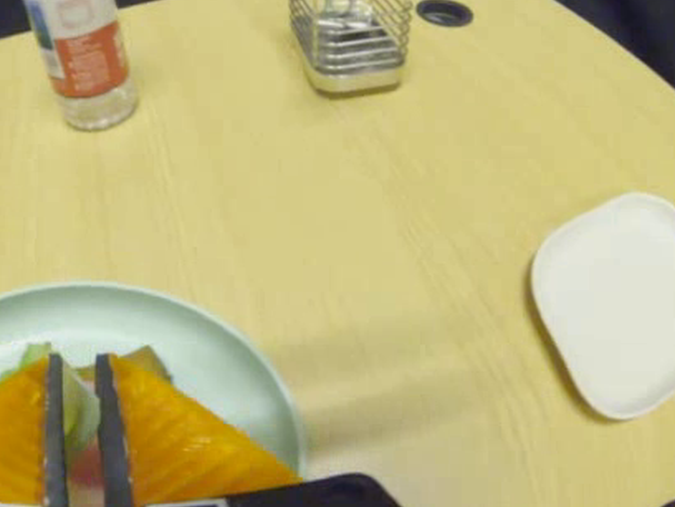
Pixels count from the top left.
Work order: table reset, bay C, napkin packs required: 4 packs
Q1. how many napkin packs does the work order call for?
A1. The work order calls for 4 packs.

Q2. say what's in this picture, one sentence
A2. An orange gripper reaches over a pale green plate on a light wood table, with a white dish, a wire basket and a clear bottle also on the table.

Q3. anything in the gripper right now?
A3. There's something greenish and pinkish visible between the jaws over the plate, but it isn't clear whether it's actually gripped.

Q4. distance from camera to the light wooden bench at column 331, row 221? Measure in cm. Answer in JSON.
A4. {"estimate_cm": 31.9}

Q5. What distance separates the round pale green plate at column 239, row 368 from the camera? Measure in cm. Answer in JSON.
A5. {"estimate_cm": 22.9}

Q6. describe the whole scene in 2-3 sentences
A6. A light wood-grain table with a curved edge fills most of the view. A pale green plate with some items on it is at the lower left under an orange gripper, and an empty white dish is on the right. A clear bottle with a red and white label and a metal wire basket stand toward the back.

